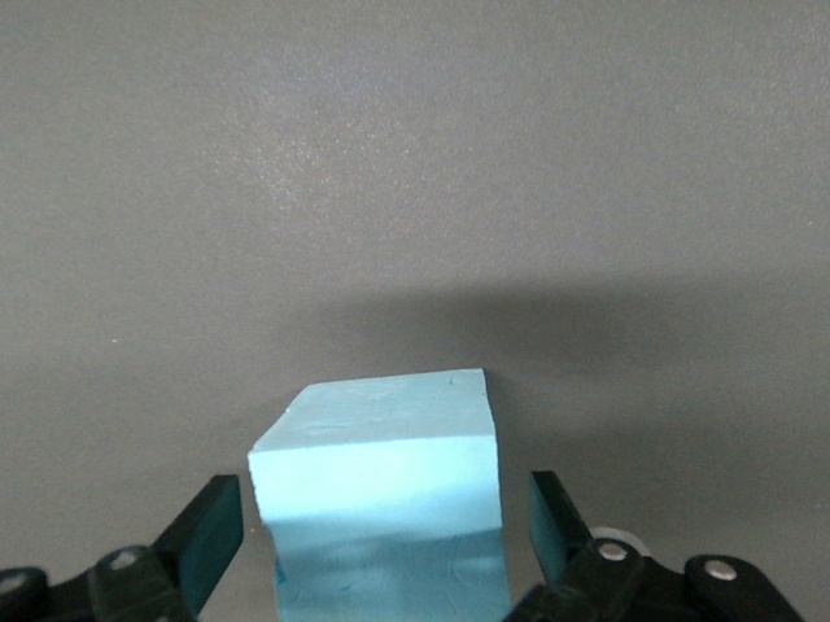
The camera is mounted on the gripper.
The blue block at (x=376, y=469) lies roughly 5.1 cm from the fingertips.
